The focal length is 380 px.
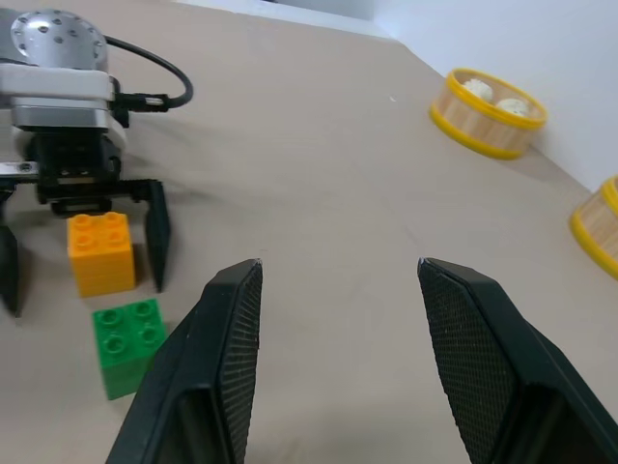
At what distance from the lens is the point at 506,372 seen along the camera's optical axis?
6.1 centimetres

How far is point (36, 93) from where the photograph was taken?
20.9 centimetres

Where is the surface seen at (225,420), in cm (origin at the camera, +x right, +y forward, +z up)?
(-1.3, 6.2, -3.1)

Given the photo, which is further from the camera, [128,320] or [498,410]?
[128,320]

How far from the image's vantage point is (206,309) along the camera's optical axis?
0.236ft

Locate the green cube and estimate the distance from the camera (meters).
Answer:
(124, 348), 0.182 meters

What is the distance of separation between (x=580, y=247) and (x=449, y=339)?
531mm

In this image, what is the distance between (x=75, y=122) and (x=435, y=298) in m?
0.223

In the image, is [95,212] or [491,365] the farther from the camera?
[95,212]

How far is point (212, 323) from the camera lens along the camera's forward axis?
68mm

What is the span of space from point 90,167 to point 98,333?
0.116 meters

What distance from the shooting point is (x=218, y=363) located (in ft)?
0.200

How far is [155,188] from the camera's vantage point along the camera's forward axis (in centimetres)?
28.3

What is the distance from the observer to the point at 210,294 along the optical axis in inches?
2.99

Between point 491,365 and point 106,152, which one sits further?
point 106,152

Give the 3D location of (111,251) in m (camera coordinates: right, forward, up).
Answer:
(-0.115, 0.228, -0.013)

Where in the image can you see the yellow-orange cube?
(99, 252)

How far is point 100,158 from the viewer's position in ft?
0.803

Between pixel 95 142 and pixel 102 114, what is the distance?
2.0 cm
